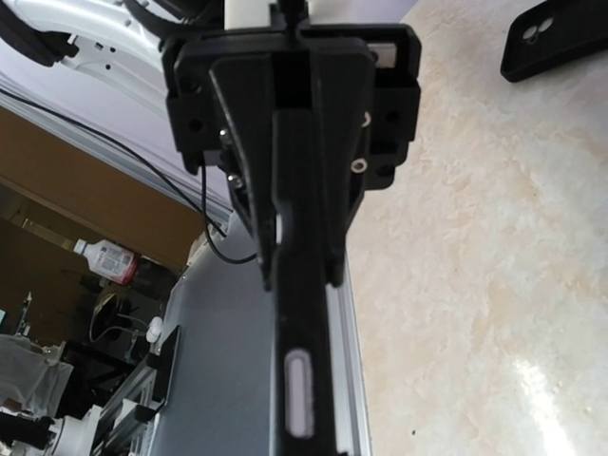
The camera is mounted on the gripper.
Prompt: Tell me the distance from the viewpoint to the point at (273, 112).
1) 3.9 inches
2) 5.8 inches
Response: 2

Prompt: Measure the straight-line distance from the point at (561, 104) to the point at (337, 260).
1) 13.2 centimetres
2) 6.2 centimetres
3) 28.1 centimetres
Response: 3

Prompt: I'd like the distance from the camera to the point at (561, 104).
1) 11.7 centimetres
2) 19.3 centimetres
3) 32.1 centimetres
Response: 3

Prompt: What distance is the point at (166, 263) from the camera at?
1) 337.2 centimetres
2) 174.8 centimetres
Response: 2

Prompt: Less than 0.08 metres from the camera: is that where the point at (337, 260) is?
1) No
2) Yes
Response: 1

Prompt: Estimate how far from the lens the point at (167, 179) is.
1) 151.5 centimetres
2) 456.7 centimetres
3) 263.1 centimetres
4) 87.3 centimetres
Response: 4

